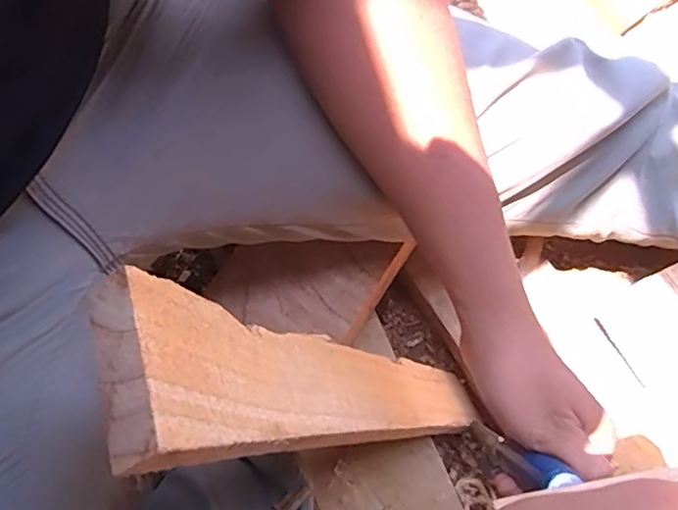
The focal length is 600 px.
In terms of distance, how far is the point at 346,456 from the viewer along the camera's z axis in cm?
50.1

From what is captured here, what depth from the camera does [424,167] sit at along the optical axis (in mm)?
338

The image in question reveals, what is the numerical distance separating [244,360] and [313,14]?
0.187 meters

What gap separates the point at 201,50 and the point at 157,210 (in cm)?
9.5

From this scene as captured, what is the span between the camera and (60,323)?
1.003ft

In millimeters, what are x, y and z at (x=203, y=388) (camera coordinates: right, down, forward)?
(-54, 53, 237)

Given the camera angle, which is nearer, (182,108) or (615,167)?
(182,108)

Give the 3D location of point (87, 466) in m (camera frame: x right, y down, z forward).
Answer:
(-0.127, 0.106, 0.300)

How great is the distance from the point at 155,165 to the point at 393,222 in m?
0.165

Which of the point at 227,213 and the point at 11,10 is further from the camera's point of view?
the point at 227,213

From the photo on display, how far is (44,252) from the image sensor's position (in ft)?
0.993

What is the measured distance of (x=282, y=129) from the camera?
0.351 metres

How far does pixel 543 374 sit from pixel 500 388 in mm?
26

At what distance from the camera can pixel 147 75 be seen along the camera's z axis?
12.88 inches

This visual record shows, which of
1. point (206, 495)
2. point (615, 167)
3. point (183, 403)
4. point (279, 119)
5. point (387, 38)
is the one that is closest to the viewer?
point (183, 403)

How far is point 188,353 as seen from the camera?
23.9cm

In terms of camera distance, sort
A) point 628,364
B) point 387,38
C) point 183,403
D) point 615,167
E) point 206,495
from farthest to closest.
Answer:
point 628,364 → point 615,167 → point 206,495 → point 387,38 → point 183,403

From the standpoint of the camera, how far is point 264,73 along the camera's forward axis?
1.128 feet

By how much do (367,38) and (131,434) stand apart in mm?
222

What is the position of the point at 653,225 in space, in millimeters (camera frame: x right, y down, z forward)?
(255, -24, 482)

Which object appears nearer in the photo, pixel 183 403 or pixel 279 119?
pixel 183 403

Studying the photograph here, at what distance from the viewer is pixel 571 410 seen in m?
0.335

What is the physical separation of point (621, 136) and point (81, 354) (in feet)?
1.307
